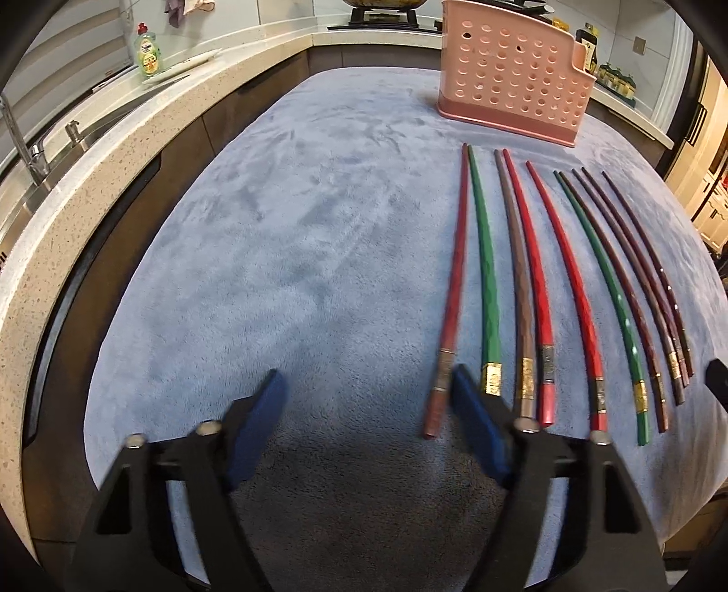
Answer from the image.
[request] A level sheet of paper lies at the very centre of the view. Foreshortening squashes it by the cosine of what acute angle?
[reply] About 31°.
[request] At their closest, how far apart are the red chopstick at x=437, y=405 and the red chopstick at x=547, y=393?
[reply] About 2.7cm.
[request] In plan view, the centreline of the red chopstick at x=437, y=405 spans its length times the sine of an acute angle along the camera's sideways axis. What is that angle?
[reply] About 18°.
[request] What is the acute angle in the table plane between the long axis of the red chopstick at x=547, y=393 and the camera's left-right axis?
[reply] About 83°.
